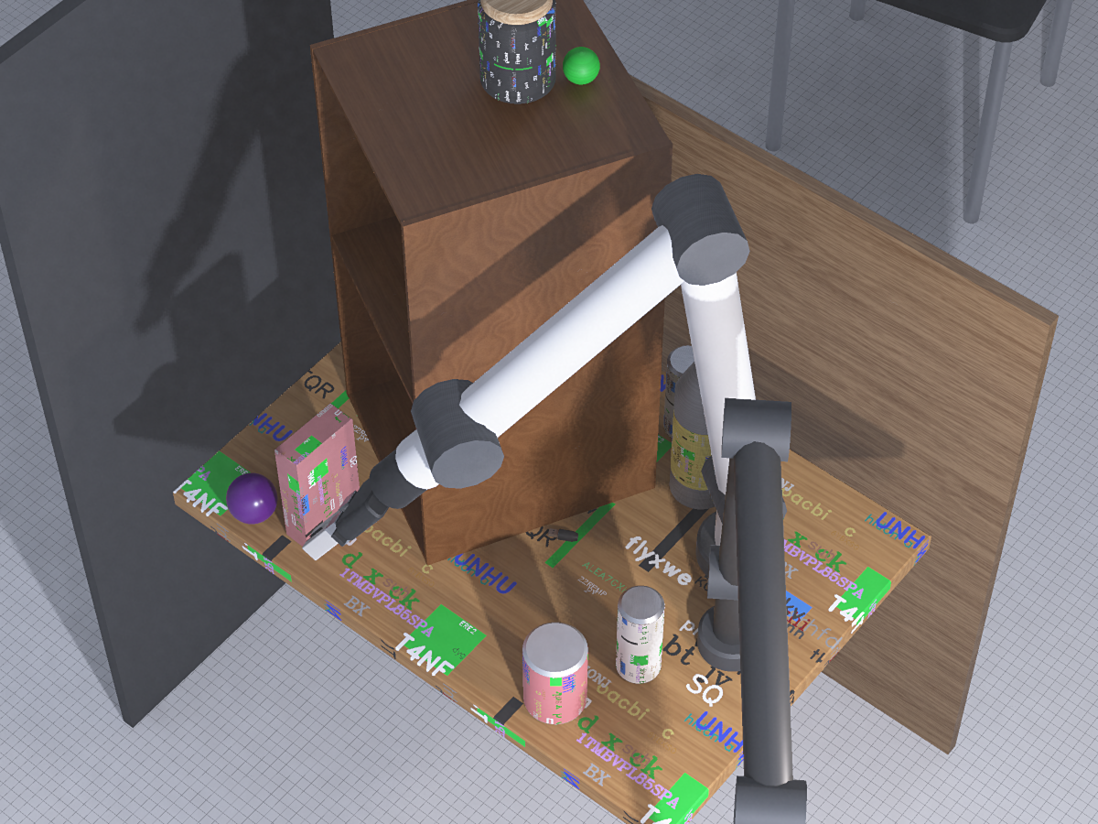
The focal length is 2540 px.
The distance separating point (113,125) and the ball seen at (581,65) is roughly 2.1 feet.
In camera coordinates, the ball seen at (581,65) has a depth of 8.8 feet.
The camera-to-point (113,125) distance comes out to 9.9 feet.
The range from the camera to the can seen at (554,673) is 9.4 feet.
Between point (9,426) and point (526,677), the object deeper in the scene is point (9,426).
